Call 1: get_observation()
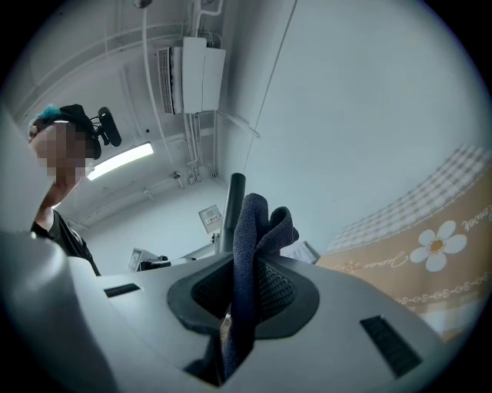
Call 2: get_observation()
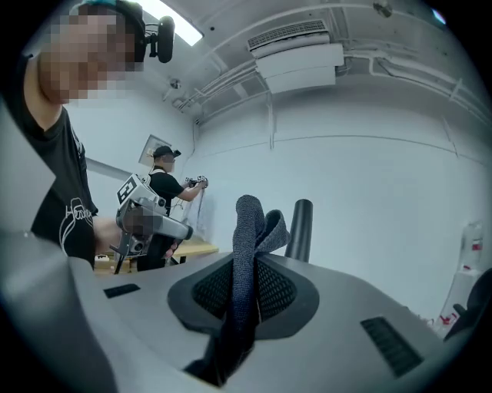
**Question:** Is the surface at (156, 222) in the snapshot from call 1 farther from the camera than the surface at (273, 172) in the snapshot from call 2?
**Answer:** Yes.

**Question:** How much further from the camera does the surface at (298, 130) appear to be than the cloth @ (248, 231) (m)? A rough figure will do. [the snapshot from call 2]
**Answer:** 1.1 meters.

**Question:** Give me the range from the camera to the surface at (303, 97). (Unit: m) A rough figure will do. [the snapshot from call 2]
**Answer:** 1.3 meters.

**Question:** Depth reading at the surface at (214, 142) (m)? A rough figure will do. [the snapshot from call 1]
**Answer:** 2.3 meters.

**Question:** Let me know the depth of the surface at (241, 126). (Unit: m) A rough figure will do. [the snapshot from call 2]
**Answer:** 1.7 meters.

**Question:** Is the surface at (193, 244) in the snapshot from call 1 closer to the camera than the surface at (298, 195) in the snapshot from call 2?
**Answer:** No.

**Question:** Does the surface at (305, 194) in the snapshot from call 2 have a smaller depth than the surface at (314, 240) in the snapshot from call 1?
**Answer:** Yes.

